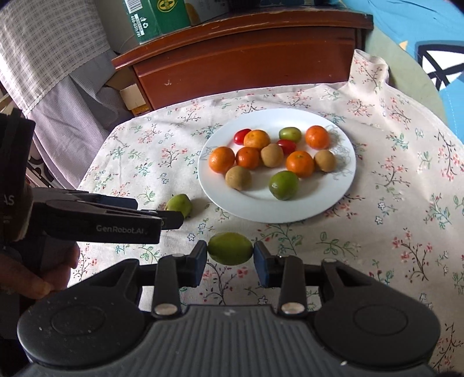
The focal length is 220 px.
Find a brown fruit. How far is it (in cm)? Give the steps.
Location: (271, 153)
Edge pixels: (267, 145), (277, 166)
Apparent size = sqrt((277 - 267)^2 + (166 - 145)^2) = 23 px
Physical size ≈ 2.8 cm
Depth = focal length * physical size / apparent size = 220 * 2.8 / 23 = 26.8 cm
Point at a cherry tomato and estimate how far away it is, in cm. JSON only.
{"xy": [239, 136], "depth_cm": 29.0}
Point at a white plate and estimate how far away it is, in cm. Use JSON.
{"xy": [319, 191], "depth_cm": 22.1}
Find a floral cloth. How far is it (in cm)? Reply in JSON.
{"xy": [395, 225], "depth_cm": 17.4}
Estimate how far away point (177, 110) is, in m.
0.42
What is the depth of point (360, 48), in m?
0.27
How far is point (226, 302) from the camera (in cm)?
18.1
